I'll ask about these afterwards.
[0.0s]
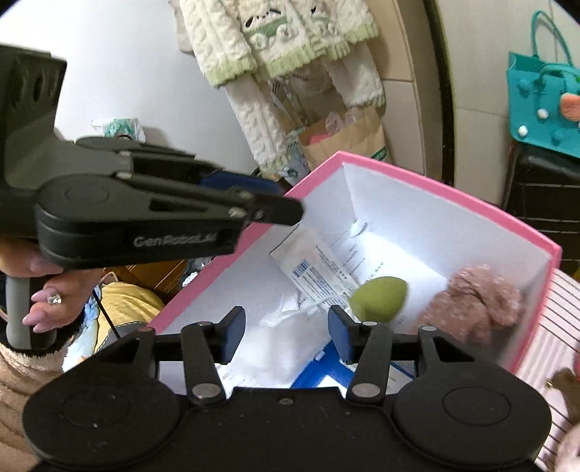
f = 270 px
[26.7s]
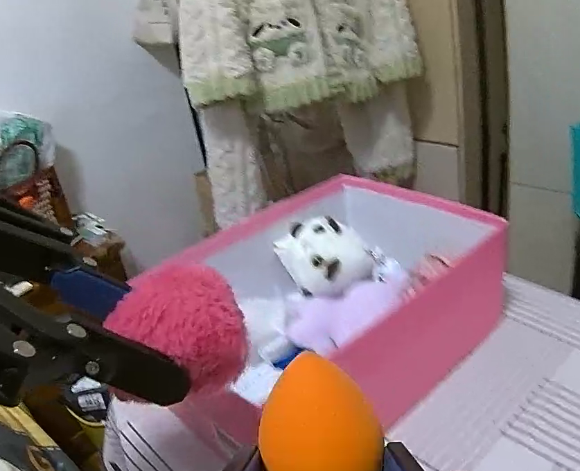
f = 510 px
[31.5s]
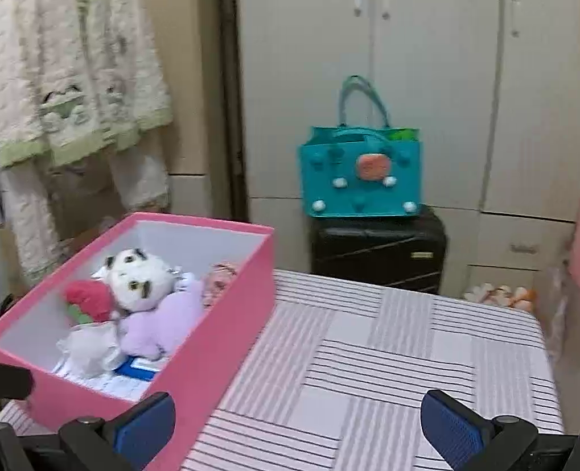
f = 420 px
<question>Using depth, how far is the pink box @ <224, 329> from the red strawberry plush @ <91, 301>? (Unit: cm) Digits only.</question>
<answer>16.1</answer>
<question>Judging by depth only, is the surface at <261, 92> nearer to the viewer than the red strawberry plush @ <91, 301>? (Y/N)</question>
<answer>N.</answer>
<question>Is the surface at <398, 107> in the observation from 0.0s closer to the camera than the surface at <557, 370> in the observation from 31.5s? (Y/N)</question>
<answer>Y.</answer>
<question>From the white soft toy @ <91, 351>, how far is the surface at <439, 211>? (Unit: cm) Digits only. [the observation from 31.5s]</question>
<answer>106.1</answer>
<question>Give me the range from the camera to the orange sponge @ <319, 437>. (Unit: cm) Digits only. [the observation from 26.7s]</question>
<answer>12.4</answer>
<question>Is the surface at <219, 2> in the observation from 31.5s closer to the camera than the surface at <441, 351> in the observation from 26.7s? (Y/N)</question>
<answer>N.</answer>
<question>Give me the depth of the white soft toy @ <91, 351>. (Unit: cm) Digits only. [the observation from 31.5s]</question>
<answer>40.3</answer>
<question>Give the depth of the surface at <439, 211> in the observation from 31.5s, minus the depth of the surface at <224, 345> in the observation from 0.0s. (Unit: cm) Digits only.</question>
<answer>111.4</answer>
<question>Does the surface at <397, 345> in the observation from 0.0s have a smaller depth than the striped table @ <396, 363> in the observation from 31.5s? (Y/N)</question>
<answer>Y.</answer>
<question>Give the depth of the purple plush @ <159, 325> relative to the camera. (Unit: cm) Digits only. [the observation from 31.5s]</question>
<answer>42.8</answer>
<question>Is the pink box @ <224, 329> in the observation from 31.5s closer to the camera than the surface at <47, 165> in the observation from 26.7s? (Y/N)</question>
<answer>Y.</answer>
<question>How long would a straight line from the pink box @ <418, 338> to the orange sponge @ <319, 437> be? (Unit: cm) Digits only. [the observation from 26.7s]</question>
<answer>25.4</answer>
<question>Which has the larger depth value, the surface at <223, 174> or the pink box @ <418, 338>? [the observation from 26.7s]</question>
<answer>surface at <223, 174></answer>
